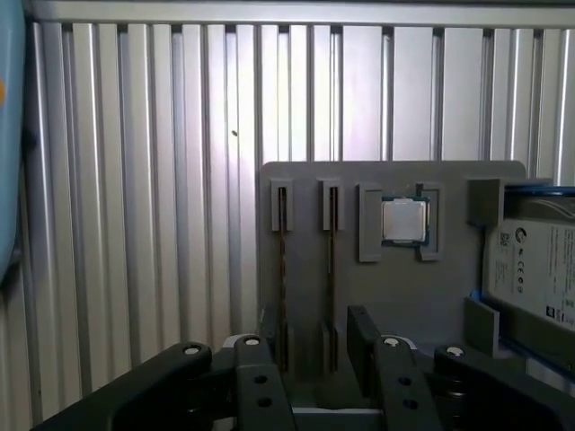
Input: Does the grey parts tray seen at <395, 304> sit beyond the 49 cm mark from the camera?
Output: No
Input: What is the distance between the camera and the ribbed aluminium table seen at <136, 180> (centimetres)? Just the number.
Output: 26.9
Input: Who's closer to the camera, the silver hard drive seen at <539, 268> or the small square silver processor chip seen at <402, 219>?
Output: silver hard drive
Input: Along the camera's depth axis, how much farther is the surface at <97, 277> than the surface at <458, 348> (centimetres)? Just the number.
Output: 16.2
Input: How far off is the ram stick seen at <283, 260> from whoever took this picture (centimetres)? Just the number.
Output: 26.6
